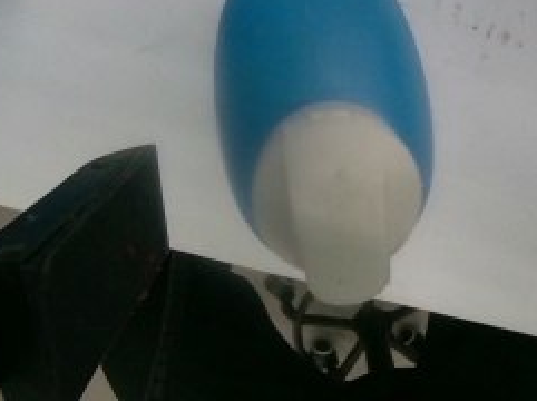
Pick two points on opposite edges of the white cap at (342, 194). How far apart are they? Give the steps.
Real span ≈ 3.1 cm
Opposite edges: (282, 255), (398, 139)
Span in the image = sqrt((398 - 282)^2 + (255 - 139)^2) = 164 px
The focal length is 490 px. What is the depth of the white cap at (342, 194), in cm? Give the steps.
Depth = focal length * real span / span in the image = 490 * 3.1 / 164 = 9.3 cm
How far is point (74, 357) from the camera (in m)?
0.066
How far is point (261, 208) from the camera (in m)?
0.093
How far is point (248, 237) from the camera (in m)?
0.299
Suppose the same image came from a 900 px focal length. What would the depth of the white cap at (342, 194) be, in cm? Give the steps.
Depth = focal length * real span / span in the image = 900 * 3.1 / 164 = 17.0 cm
